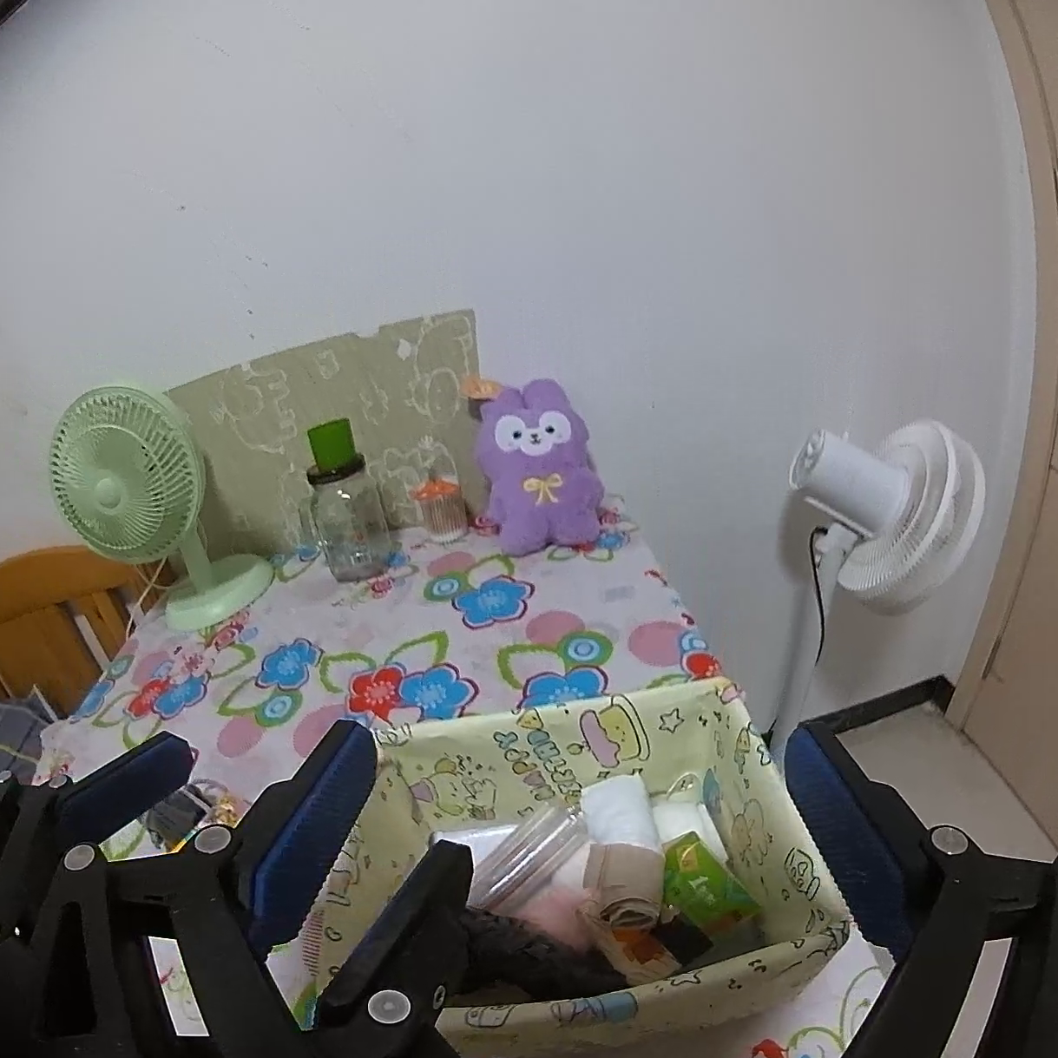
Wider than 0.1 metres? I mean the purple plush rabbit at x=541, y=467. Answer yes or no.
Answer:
yes
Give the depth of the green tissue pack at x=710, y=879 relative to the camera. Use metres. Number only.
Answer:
0.211
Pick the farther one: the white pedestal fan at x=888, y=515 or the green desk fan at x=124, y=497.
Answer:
white pedestal fan
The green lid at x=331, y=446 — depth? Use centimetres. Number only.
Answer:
53.3
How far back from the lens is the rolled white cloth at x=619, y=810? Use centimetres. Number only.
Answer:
24.5
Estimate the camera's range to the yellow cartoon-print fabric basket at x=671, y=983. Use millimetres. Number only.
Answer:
137
